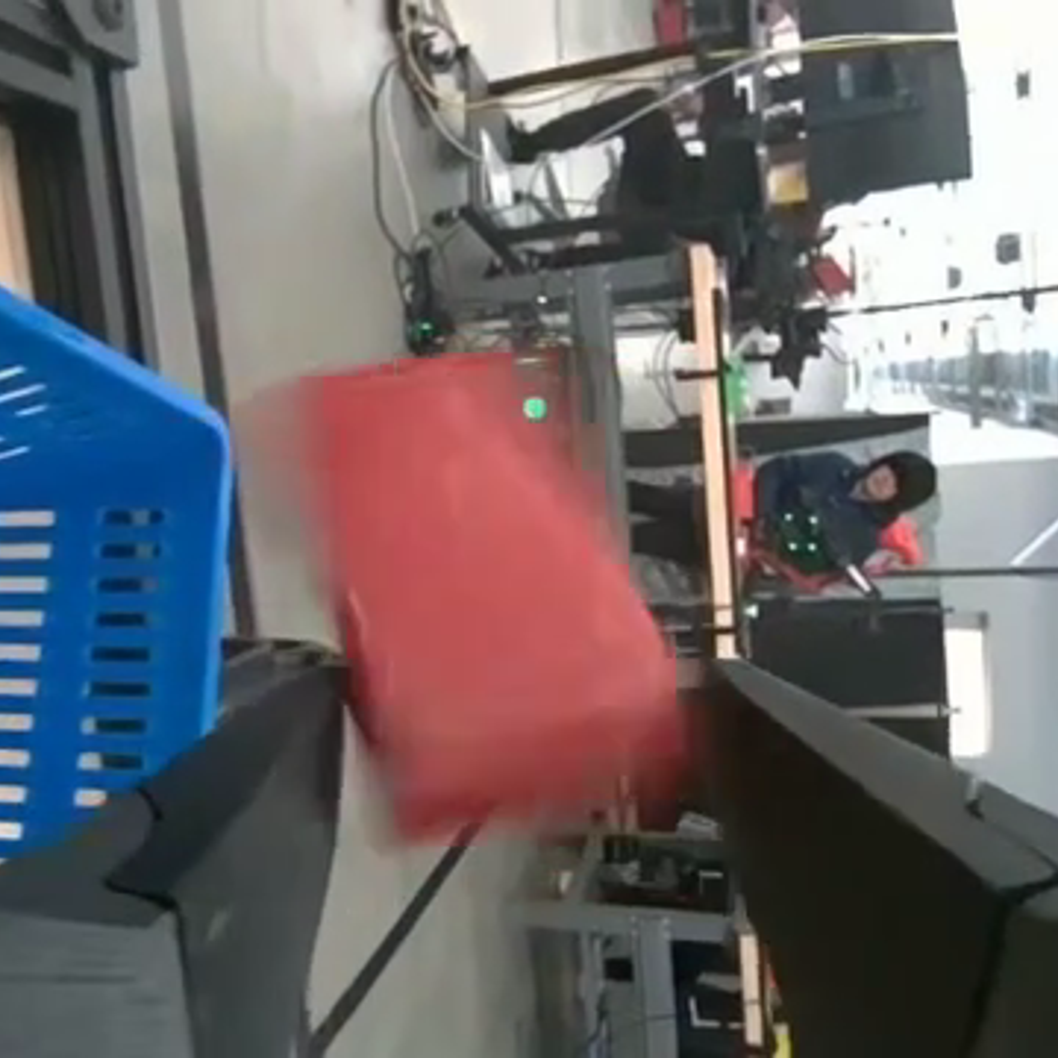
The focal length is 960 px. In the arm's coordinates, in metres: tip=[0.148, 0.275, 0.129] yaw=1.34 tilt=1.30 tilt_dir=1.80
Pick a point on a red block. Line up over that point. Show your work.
Red block: pixel (486, 601)
Where the gripper would land: (535, 705)
Offset right in the image ≈ -0.002 m
Offset up in the image ≈ 0.012 m
Image right, in the arm's axes = (cos(yaw), sin(yaw)) = (cos(1.34), sin(1.34)) = (0.229, 0.973)
Image up, in the arm's axes = (-sin(yaw), cos(yaw)) = (-0.973, 0.229)
Move = offset right · image right + offset up · image up = -0.002 · (0.229, 0.973) + 0.012 · (-0.973, 0.229) = (-0.012, 0.001) m
New position = tip + move = (0.148, 0.275) + (-0.012, 0.001) = (0.136, 0.276) m
Distance to move = √((-0.012)² + 0.001²) = 0.012 m
Lined up before the move (within 0.02 m)? 0.012 < 0.02, so yes
